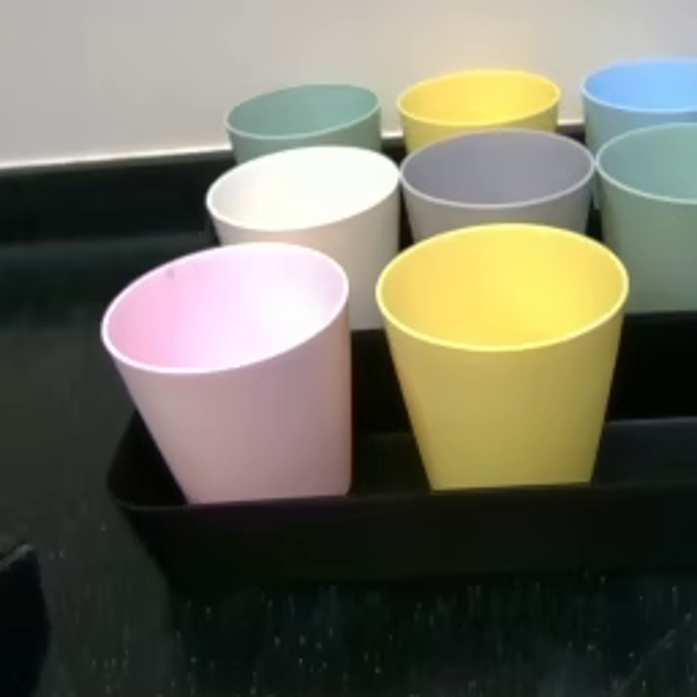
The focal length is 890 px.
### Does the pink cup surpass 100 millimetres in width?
No.

